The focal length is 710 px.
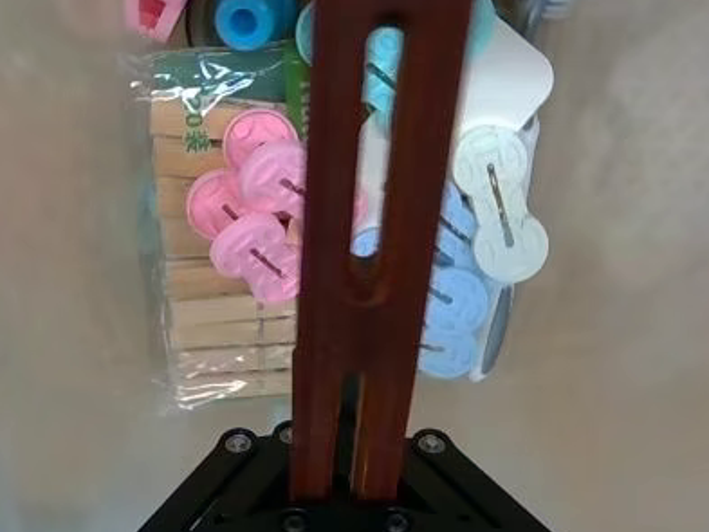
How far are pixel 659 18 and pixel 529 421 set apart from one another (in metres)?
0.19

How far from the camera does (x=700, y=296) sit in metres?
0.32

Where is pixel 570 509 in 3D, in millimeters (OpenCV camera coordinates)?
(115, 131, 390)

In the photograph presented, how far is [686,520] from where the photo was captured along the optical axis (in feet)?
1.30

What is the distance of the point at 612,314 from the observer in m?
0.33

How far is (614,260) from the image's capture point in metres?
0.31

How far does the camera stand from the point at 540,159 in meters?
0.29

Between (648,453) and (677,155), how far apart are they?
160 millimetres

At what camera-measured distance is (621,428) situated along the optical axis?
360 millimetres

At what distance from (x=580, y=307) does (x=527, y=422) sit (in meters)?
0.07

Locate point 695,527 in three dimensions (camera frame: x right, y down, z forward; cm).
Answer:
(18.3, 14.2, 39.8)

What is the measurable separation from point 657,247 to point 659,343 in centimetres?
5.1

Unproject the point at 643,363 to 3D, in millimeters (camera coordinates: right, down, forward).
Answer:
(132, 45, 340)

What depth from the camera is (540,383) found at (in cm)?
34.3

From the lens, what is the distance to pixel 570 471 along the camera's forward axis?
0.38m

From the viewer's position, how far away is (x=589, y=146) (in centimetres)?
28.7
